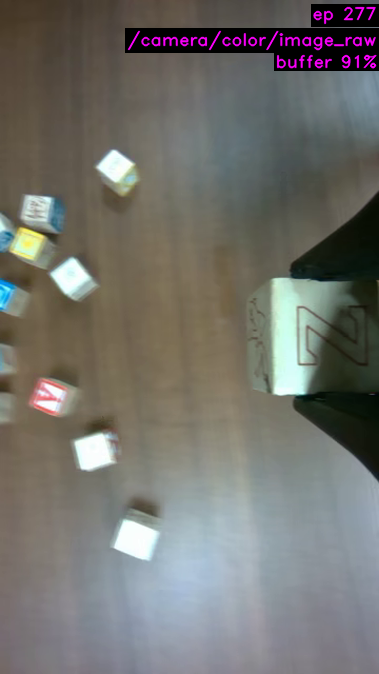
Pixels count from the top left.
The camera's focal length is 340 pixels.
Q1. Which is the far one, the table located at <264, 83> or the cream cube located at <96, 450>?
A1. The table.

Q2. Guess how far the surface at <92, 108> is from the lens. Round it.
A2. 41 centimetres.

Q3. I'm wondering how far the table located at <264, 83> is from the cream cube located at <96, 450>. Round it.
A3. 46 centimetres.

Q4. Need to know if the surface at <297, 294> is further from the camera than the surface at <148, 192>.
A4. Nope.

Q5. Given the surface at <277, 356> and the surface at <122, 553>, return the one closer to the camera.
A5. The surface at <277, 356>.

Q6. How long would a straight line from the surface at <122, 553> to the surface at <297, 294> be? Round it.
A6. 36 centimetres.

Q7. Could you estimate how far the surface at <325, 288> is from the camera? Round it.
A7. 9 centimetres.

